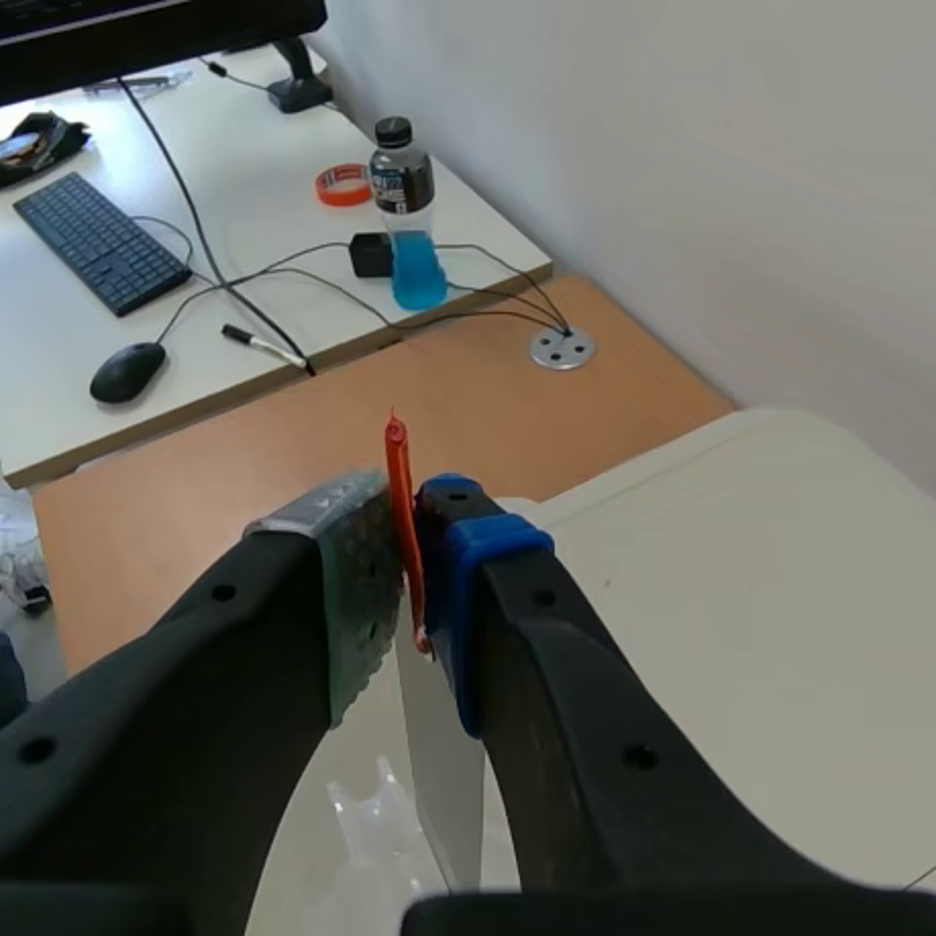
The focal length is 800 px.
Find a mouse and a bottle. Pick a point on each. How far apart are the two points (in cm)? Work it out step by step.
Mouse: at (121, 378), depth ~ 91.2 cm
Bottle: at (398, 168), depth ~ 84.9 cm
Offset across the image ~ 39.0 cm
Depth offset = 91.2 - 84.9 = 6.3 cm
Straight-line distance = sqrt(offset across the image**2 + depth offset**2) = sqrt(39.0**2 + 6.3**2) = 39.5 cm
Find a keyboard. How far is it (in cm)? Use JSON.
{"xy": [121, 264], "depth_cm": 108.2}
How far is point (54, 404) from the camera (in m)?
0.92
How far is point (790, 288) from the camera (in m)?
0.71
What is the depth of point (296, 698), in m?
0.10
